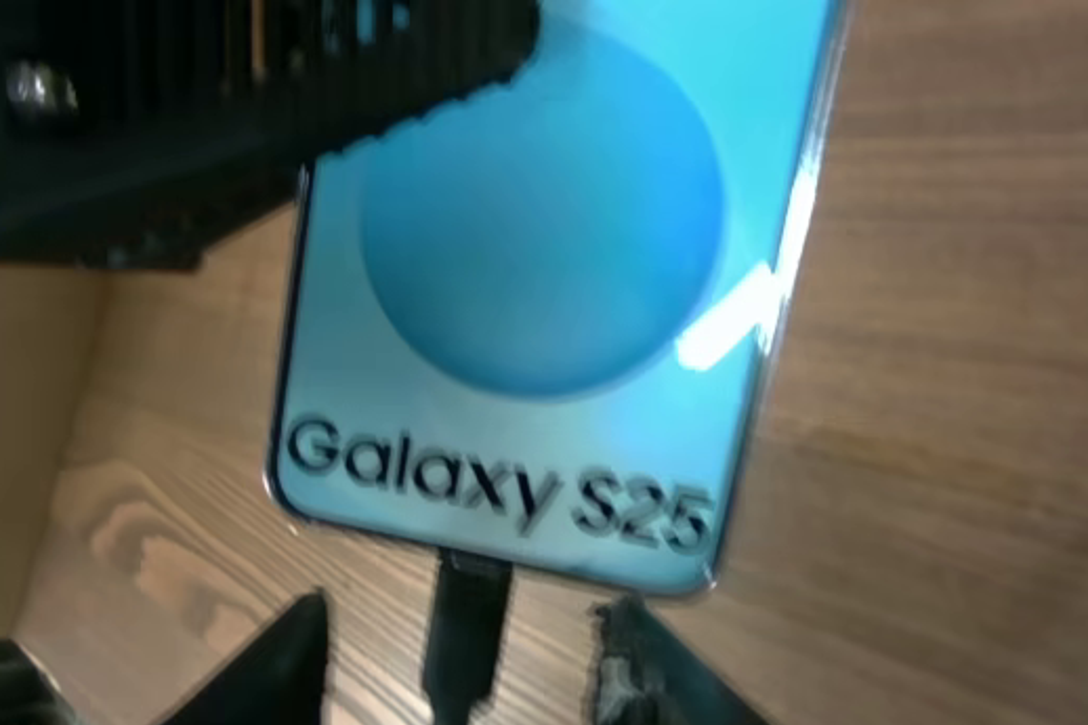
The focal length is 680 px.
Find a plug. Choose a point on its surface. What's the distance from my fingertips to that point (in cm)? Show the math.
Where the fingertips would meet: at (468, 626), depth ≈ 9.5 cm
Plug: at (467, 618), depth ≈ 10.9 cm
Ahead = object depth - fingertip depth = 10.9 - 9.5 = 1.4 cm
Right of the fingertips ≈ 0.0 cm
Down from the fingertips ≈ 0.4 cm
Distance = sqrt(ahead^2 + right^2 + down^2) = sqrt(1.4^2 + 0.0^2 + 0.4^2) = 1.5 cm
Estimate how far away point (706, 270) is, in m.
0.091
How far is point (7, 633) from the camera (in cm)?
74.5
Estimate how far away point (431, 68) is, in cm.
8.9
